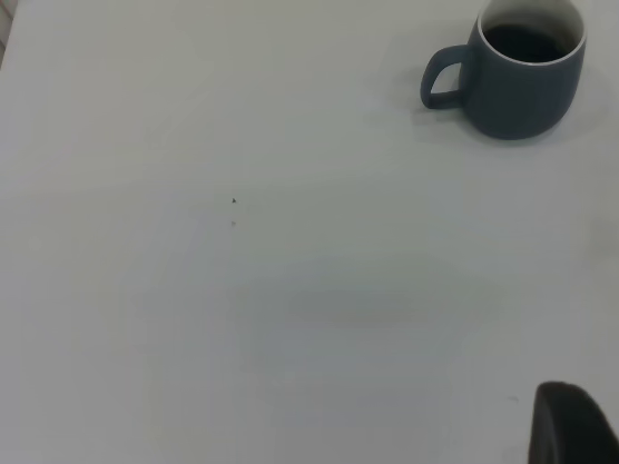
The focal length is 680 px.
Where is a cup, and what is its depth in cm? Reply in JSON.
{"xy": [501, 95], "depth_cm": 52.7}
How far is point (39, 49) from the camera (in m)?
0.629
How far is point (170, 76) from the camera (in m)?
0.611
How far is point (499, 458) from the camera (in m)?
0.455
